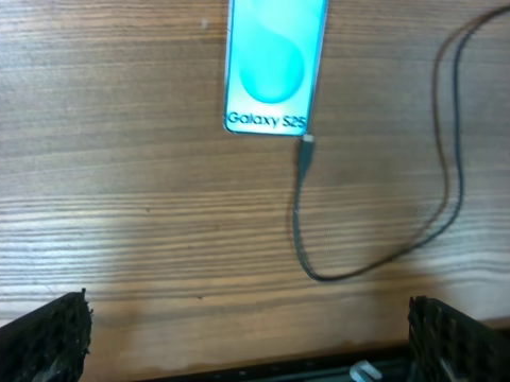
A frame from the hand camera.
Input: Please tell me how far I should go up or down in the tool frame to center on the phone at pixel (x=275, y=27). In centimetres, please. Roughly is fine.
Output: Up by 7 centimetres
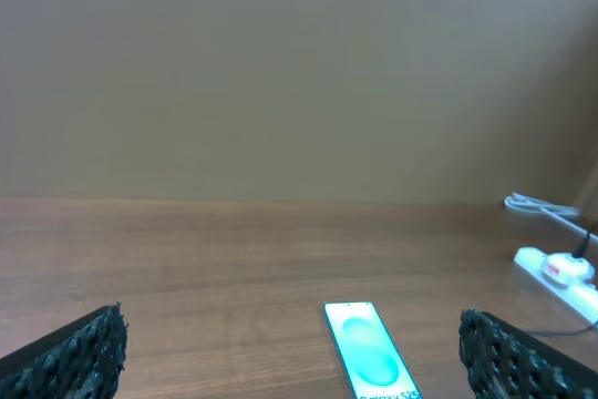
Input: Please tell me how far I should go up or down in the tool frame to center on the phone. In centimetres, please. Roughly is fine.
Output: Down by 26 centimetres
